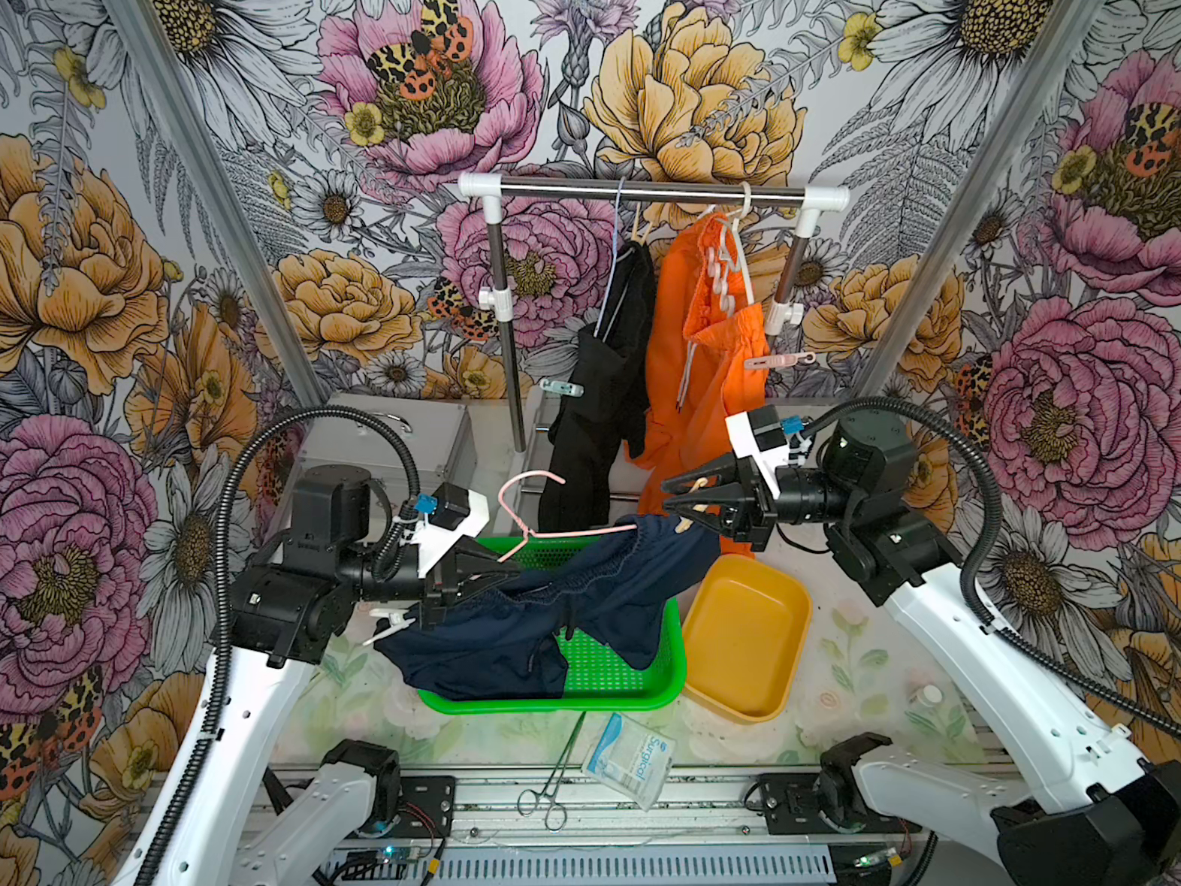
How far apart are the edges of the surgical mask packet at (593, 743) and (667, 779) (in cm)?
10.7
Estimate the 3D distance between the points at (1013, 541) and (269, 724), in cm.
99.8
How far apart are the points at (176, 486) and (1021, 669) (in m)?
1.00
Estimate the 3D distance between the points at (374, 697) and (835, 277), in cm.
105.8
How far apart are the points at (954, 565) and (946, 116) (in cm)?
73.0
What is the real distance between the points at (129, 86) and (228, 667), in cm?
77.4
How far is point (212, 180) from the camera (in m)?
0.87
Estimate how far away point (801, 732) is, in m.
0.82
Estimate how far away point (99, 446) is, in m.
0.69
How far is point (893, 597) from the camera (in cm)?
50.5
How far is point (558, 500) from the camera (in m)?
0.84
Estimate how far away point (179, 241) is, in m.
0.85
